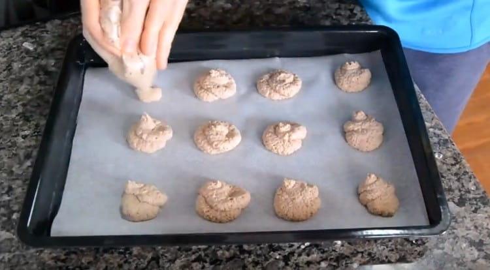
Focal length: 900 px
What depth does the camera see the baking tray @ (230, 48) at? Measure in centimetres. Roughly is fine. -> ~104cm
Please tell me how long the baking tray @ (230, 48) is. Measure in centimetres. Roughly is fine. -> ~41cm
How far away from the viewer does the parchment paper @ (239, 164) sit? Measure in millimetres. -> ~958mm
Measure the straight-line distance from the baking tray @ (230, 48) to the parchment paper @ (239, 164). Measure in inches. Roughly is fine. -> ~6in
